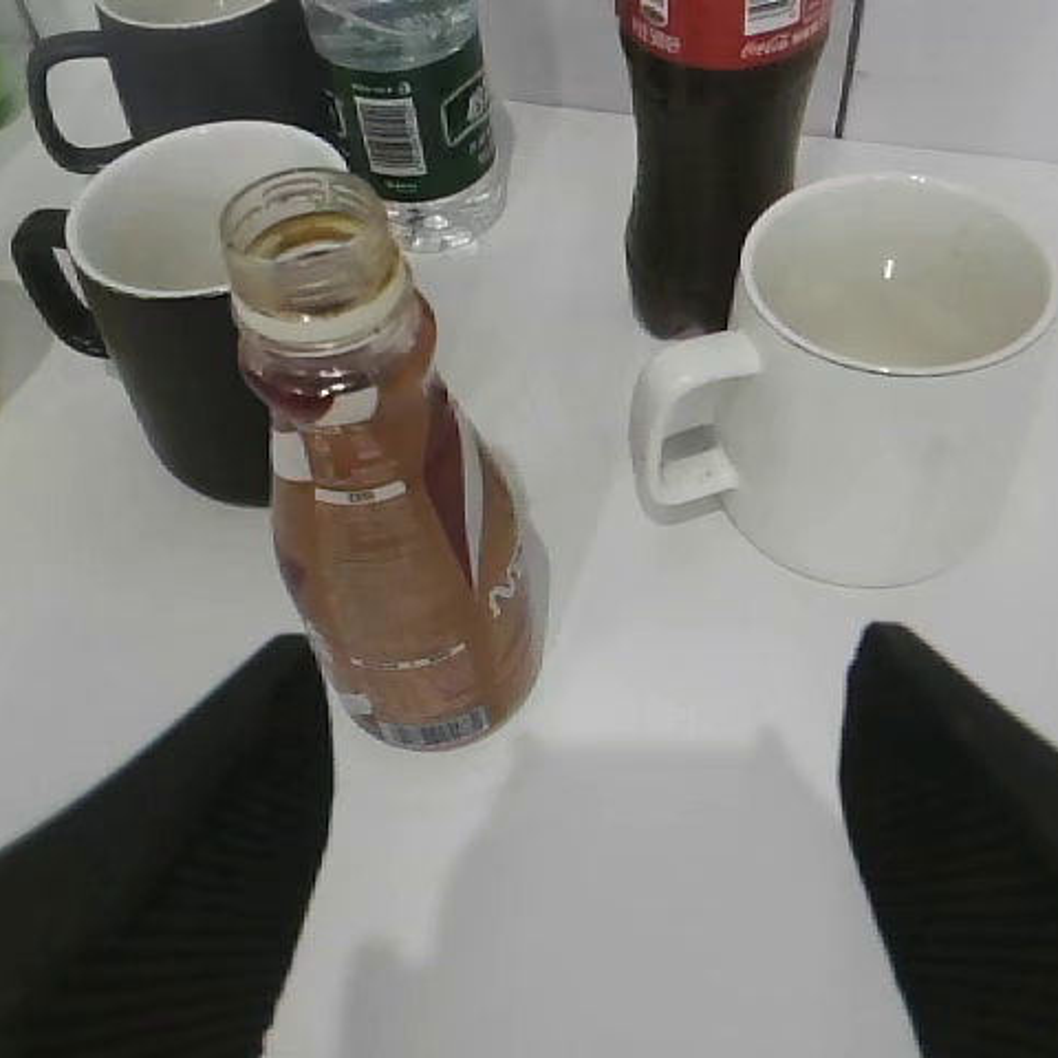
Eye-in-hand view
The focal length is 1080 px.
<question>Check whether the bottle measures more than 3 centimeters from side to side. (Y/N)</question>
<answer>Y</answer>
<question>Find the depth of the bottle. (Unit: centimeters) No need to be exact.</question>
<answer>21 centimeters</answer>
